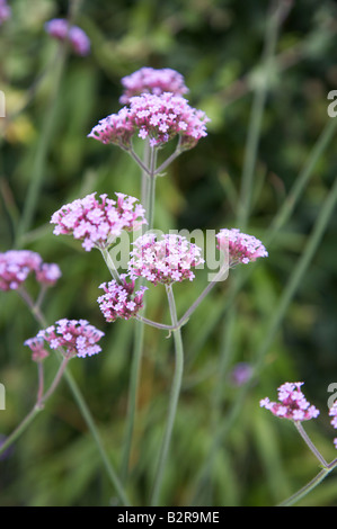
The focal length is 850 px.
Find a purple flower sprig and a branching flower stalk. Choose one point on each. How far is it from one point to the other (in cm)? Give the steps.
Purple flower sprig: at (153, 122), depth ~ 38.2 cm
Branching flower stalk: at (174, 397), depth ~ 39.5 cm
Offset across the image ~ 12.7 cm
Depth offset = 39.5 - 38.2 = 1.3 cm
Total distance = sqrt(offset across the image**2 + depth offset**2) = sqrt(12.7**2 + 1.3**2) = 12.8 cm
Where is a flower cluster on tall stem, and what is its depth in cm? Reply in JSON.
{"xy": [98, 218], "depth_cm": 36.4}
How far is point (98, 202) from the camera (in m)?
0.377
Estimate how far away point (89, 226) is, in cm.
36.2
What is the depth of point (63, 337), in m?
0.398
